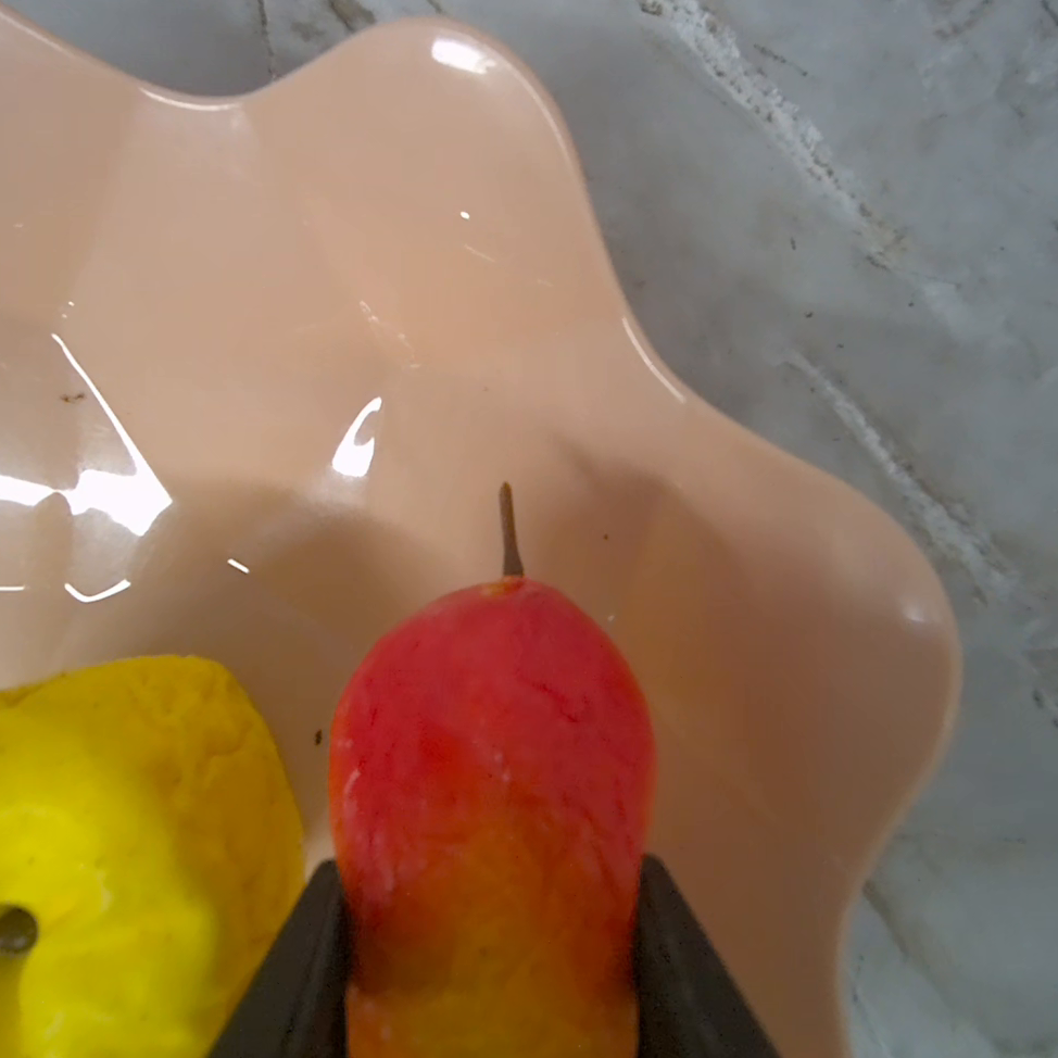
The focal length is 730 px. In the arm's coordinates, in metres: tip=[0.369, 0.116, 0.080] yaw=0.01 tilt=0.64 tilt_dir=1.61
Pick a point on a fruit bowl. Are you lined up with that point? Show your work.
Fruit bowl: at (88, 366)
Going straight down, the gripper lands at: (480, 895)
Error right in the image ≈ -0.080 m
Error up in the image ≈ 0.080 m
Image right, in the arm's axes = (cos(yaw), sin(yaw)) = (cos(0.01), sin(0.01)) = (1.000, 0.010)
Image up, in the arm's axes = (-sin(yaw), cos(yaw)) = (-0.010, 1.000)
Move = error right × image right + error up × image up = -0.080 × (1.000, 0.010) + 0.080 × (-0.010, 1.000) = (-0.081, 0.079) m
New position = tip + move = (0.369, 0.116) + (-0.081, 0.079) = (0.288, 0.195) m
Distance to move = √((-0.081)² + 0.079²) = 0.113 m
Lined up (within 0.02 m)? 0.113 ≥ 0.02, so no
